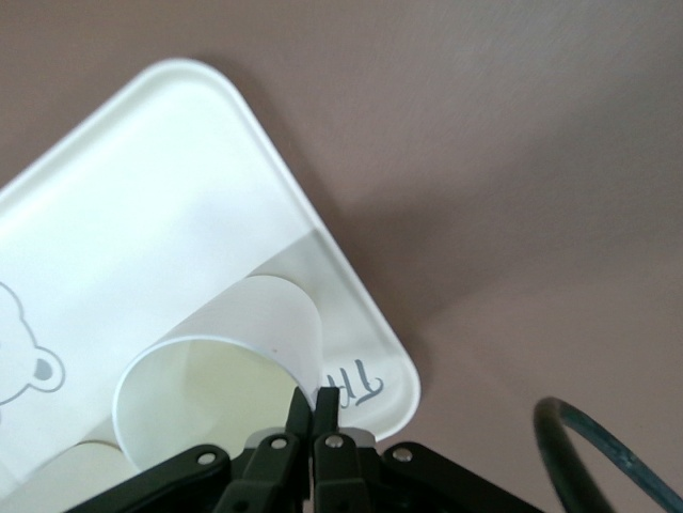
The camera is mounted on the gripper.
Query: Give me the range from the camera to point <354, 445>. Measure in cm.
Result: 11.6 centimetres
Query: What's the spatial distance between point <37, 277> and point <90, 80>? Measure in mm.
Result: 115 millimetres
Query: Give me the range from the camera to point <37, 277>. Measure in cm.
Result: 23.5 centimetres
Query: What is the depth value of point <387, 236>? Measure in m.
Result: 0.213 metres
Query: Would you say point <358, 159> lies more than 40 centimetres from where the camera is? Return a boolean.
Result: false
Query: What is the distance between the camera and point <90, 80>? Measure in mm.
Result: 209 millimetres
